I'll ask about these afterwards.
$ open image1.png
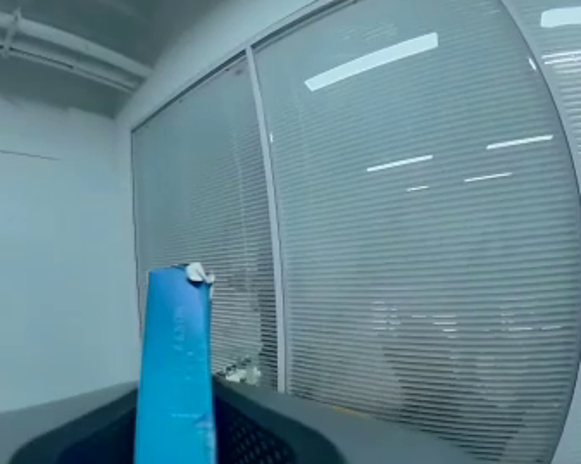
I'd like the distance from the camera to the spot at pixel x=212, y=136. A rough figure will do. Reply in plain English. Close to 5 feet.
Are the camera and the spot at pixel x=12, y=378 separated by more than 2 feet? Yes
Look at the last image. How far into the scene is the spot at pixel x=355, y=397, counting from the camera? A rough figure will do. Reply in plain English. 3 feet from the camera.
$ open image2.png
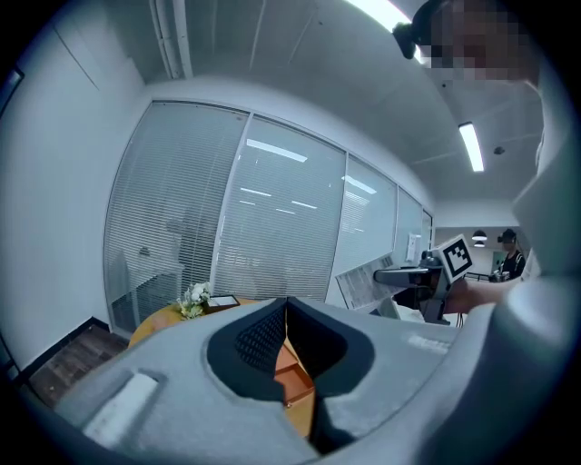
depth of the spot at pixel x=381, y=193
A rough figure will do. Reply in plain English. It's about 6 feet away.
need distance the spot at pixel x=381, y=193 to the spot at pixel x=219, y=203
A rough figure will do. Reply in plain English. They're about 7 feet apart.
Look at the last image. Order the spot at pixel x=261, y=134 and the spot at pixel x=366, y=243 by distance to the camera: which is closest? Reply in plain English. The spot at pixel x=261, y=134.
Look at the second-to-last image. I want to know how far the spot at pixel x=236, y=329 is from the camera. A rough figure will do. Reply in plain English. About 4 feet.
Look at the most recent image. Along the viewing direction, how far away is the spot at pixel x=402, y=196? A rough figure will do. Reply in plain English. Its depth is about 6 feet.
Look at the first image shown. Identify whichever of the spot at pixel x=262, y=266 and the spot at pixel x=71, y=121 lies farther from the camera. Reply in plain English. The spot at pixel x=71, y=121.
